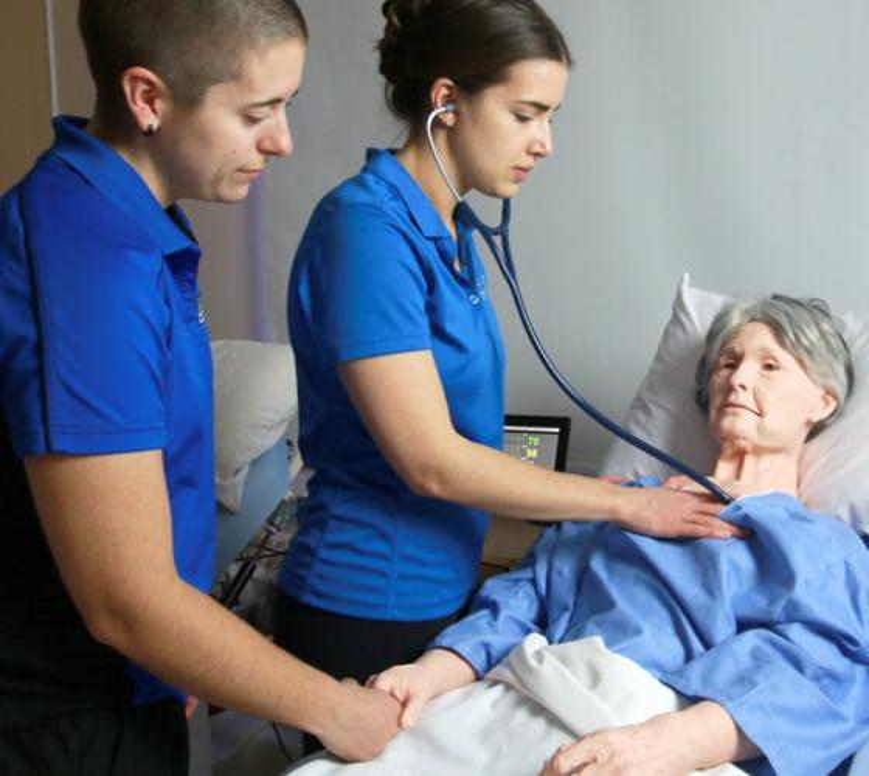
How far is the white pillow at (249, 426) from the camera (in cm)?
214.3
